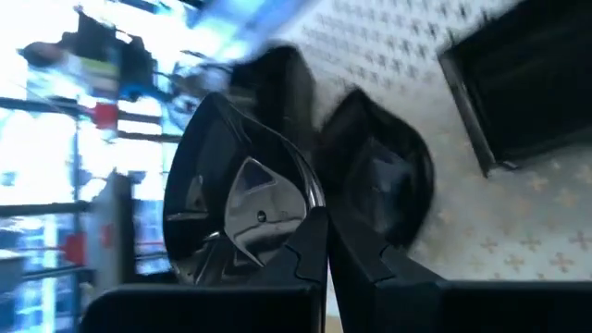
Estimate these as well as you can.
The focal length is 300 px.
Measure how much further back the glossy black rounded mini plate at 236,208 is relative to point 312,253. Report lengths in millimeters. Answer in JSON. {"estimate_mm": 78}
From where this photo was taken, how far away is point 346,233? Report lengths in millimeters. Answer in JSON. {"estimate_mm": 82}
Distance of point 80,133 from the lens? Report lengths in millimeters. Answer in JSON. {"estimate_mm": 2665}
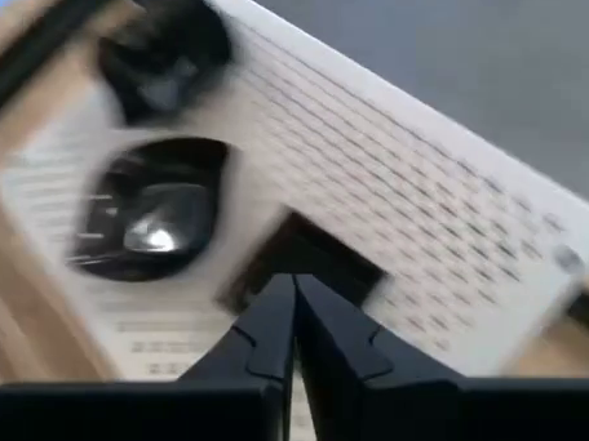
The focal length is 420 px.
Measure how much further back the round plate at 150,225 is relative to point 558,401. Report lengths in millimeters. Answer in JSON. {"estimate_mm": 190}
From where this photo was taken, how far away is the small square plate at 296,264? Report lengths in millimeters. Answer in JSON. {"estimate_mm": 220}
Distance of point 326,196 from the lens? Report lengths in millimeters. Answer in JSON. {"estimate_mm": 236}
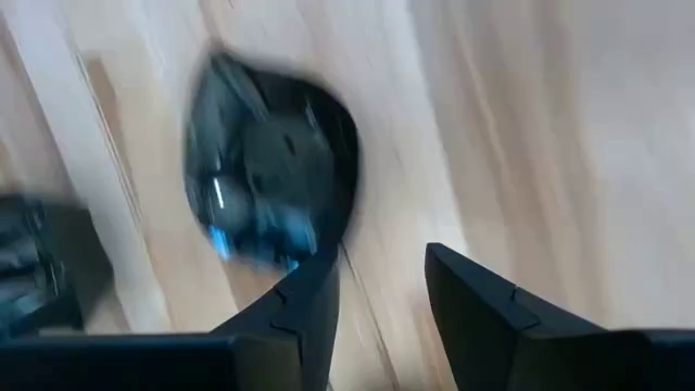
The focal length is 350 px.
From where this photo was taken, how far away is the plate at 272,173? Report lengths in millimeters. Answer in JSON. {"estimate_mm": 153}
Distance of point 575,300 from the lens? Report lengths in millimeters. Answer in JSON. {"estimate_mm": 150}
